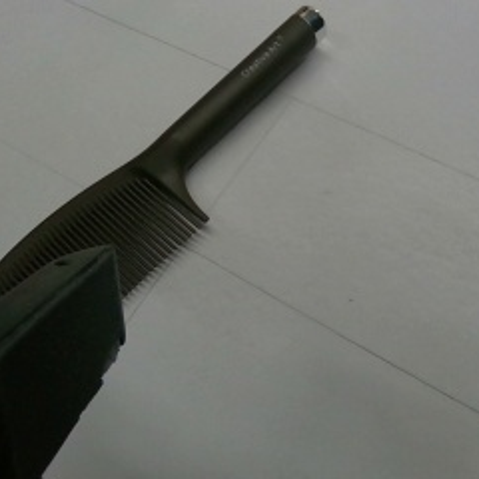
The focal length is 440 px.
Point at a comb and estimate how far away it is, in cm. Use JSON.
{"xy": [136, 212], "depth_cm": 18.4}
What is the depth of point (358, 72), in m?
0.22
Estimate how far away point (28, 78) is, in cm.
22.8
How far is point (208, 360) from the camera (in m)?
0.17
